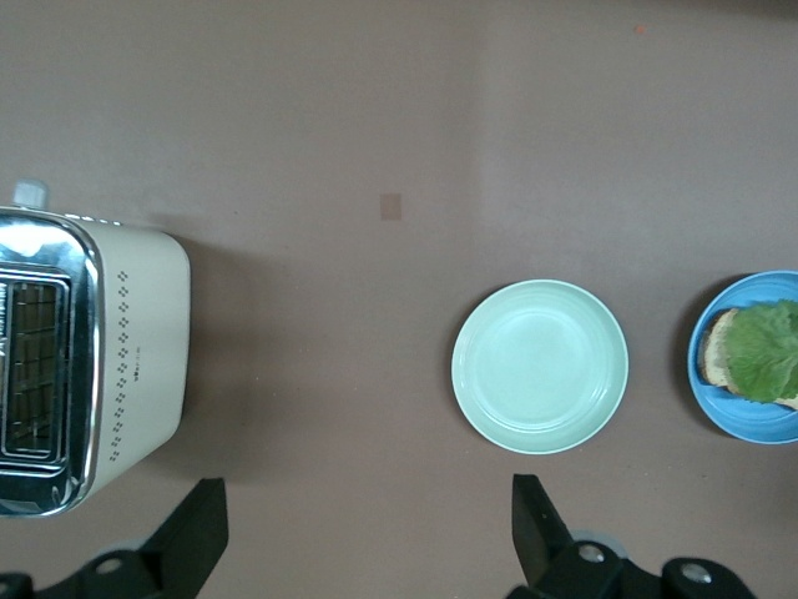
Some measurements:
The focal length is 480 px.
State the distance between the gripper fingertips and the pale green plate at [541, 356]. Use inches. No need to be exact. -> 17 inches
